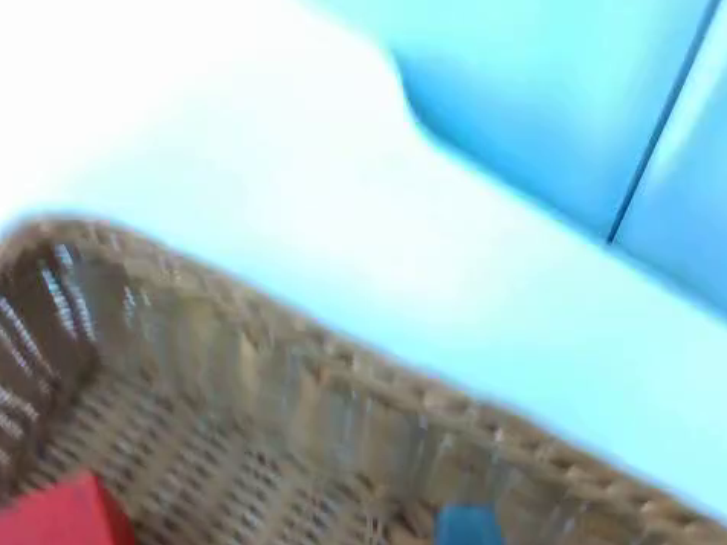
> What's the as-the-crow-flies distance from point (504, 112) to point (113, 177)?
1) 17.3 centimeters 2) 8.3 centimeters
1)
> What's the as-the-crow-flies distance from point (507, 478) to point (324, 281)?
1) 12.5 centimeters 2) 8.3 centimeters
1)
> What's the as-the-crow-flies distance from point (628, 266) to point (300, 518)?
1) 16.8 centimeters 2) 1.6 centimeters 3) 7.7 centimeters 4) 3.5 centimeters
1)
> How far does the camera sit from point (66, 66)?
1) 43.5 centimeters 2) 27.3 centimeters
1)
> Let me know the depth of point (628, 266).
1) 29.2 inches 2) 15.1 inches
2)
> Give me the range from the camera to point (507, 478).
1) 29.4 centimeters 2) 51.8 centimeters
1)
